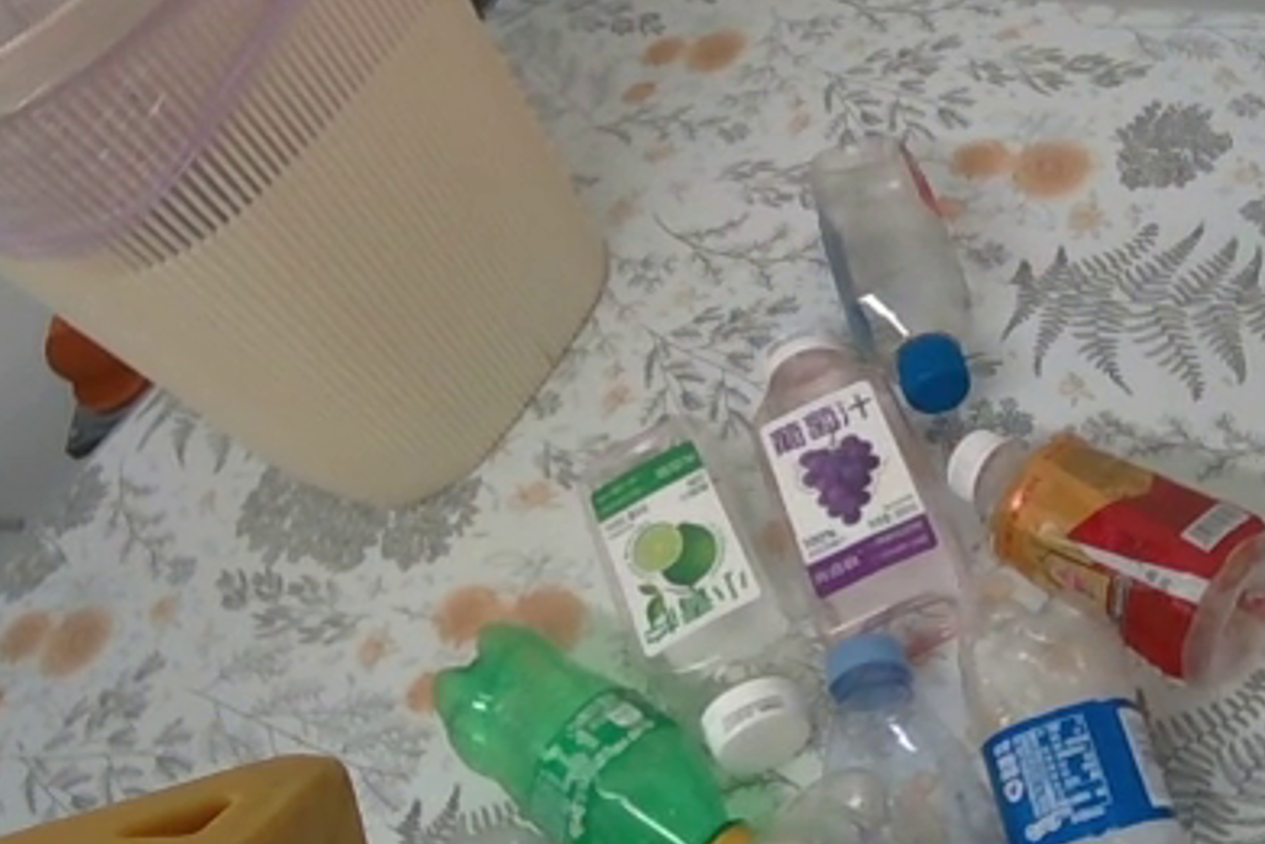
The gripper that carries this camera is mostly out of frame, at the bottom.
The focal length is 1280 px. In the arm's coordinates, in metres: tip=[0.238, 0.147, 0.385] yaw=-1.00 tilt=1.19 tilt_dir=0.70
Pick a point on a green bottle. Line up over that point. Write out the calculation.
Green bottle: at (609, 777)
Where the gripper would land: below the picture
Offset right in the picture ≈ -0.182 m
Offset up in the picture ≈ 0.149 m
Picture right, in the arm's axes = (cos(yaw), sin(yaw)) = (cos(-1.00), sin(-1.00)) = (0.540, -0.841)
Picture up, in the arm's axes = (-sin(yaw), cos(yaw)) = (0.841, 0.540)
Move = offset right × picture right + offset up × picture up = -0.182 × (0.540, -0.841) + 0.149 × (0.841, 0.540) = (0.027, 0.234) m
Goal = tip + move = (0.238, 0.147) + (0.027, 0.234) = (0.265, 0.381) m
Distance to move = √(0.027² + 0.234²) = 0.236 m
Lined up before moving (within 0.02 m)? 0.236 ≥ 0.02, so no
